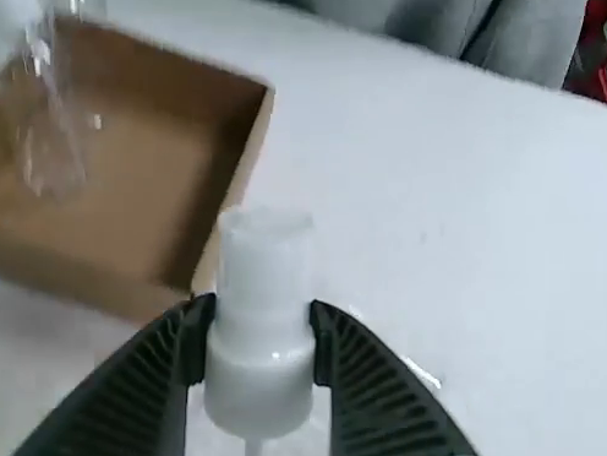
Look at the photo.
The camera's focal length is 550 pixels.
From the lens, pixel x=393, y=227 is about 38 cm away.
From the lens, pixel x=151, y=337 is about 11 cm away.
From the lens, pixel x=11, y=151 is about 34 cm away.
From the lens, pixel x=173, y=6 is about 45 cm away.
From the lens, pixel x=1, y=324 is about 29 cm away.
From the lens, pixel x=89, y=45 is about 34 cm away.
